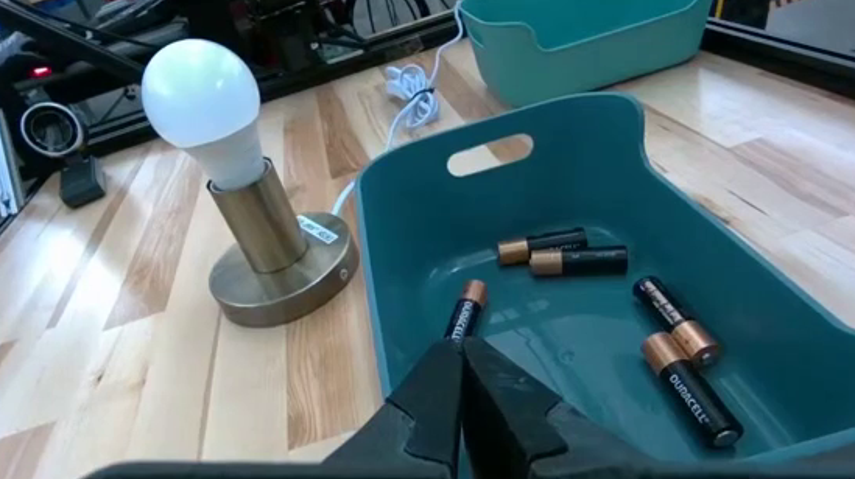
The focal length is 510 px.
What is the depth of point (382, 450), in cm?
6.1
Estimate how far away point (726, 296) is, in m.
0.198
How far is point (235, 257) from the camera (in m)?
0.342
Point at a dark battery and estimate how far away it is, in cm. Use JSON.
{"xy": [689, 389], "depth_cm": 19.4}
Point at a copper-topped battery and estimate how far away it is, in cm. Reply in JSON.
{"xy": [516, 249], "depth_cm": 28.3}
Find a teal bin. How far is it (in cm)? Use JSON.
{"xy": [550, 61], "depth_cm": 40.4}
